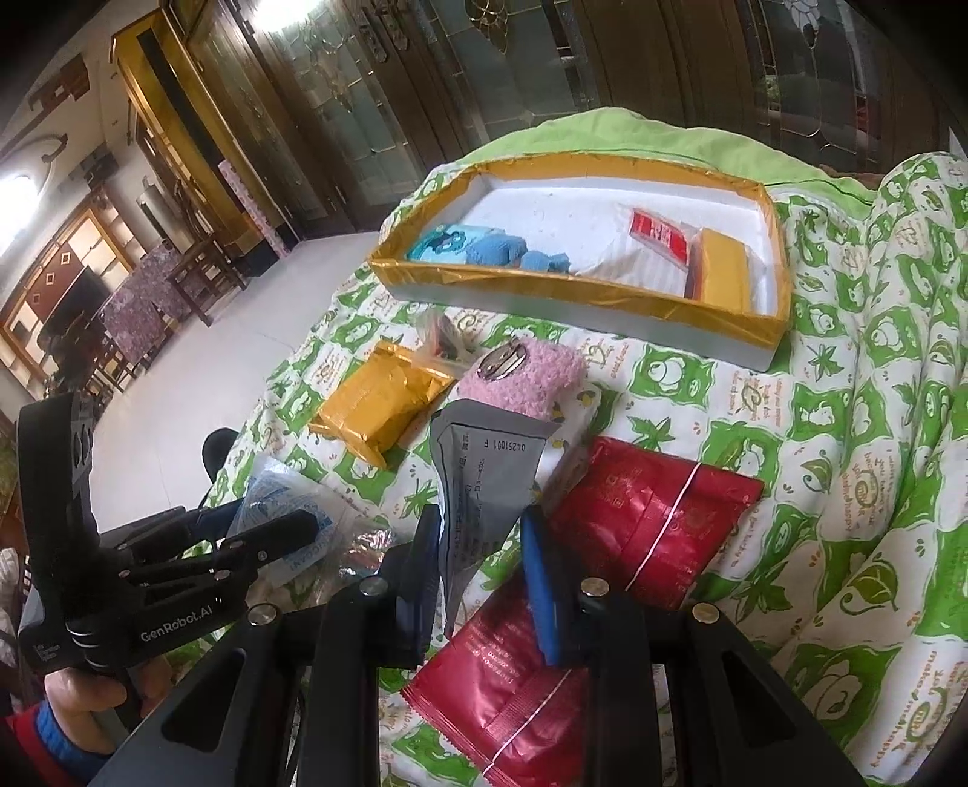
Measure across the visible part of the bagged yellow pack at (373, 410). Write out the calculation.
Real size: about 6.5 cm
Edges: (347, 445), (413, 360)
Size in pixels = sqrt((413 - 347)^2 + (445 - 360)^2) = 108 px
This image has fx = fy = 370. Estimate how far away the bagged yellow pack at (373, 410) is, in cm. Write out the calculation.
Distance from the camera = focal length * real size / size in pixels = 370 * 6.5 / 108 = 22.3 cm
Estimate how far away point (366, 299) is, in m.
0.32
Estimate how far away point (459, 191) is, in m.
0.33
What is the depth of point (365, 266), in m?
0.37
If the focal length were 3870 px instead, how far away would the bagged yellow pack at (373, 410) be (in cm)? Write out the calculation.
Distance from the camera = focal length * real size / size in pixels = 3870 * 6.5 / 108 = 232.9 cm
